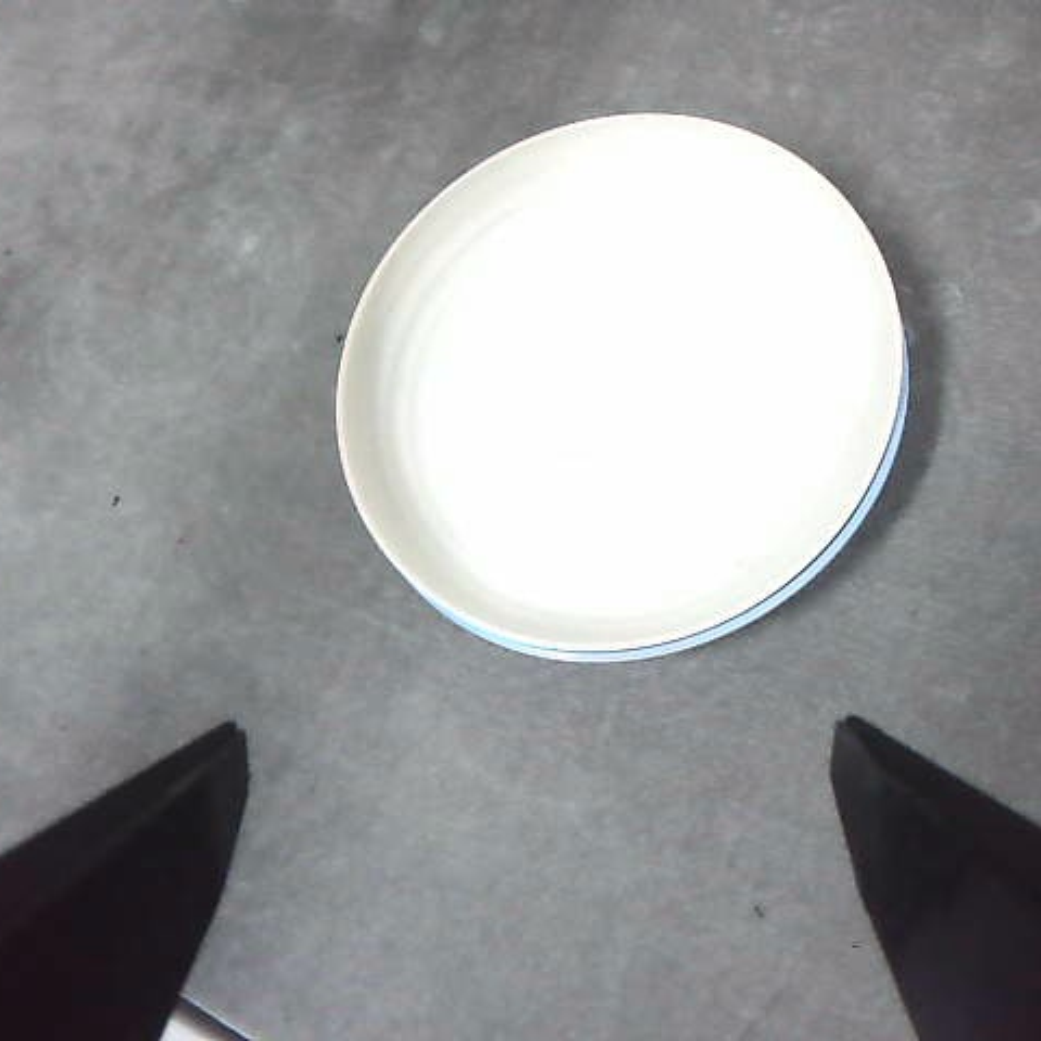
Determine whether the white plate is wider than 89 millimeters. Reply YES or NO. YES
